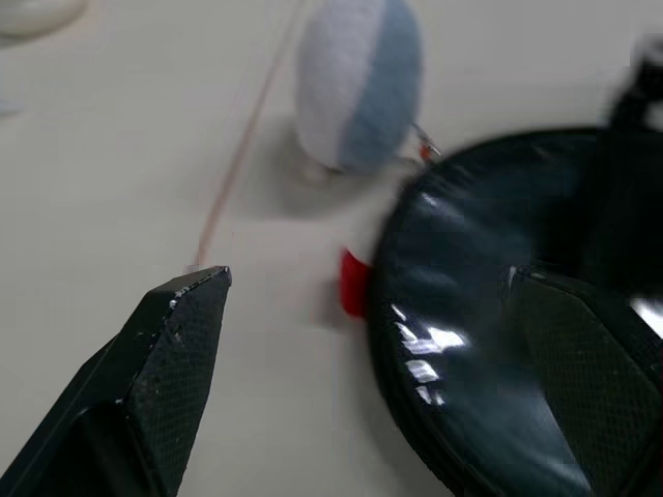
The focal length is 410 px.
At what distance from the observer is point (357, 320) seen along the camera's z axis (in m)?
0.157

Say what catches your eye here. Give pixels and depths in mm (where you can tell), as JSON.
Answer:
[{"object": "grey fuzzy pouch", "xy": [357, 83], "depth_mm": 166}, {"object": "case", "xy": [498, 343]}]

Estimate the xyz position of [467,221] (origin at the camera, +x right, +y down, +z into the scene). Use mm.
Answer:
(57, -13, 169)

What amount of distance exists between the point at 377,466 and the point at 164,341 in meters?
0.090

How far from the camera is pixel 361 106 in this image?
16.9 centimetres

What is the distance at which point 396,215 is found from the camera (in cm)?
17.5

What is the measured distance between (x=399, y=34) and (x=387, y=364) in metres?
0.134

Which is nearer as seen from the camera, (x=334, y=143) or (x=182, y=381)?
(x=182, y=381)

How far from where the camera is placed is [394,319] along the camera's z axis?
14.6 centimetres

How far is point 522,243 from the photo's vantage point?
6.47 inches

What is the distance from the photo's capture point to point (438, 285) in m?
0.153

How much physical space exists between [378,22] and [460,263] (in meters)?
0.104

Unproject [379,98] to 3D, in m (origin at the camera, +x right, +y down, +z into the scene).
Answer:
(0.021, -0.065, 0.171)

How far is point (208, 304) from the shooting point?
0.087m

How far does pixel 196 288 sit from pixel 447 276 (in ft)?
0.335

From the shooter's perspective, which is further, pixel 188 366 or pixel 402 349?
pixel 402 349

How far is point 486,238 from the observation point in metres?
0.165

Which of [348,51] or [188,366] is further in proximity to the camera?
[348,51]
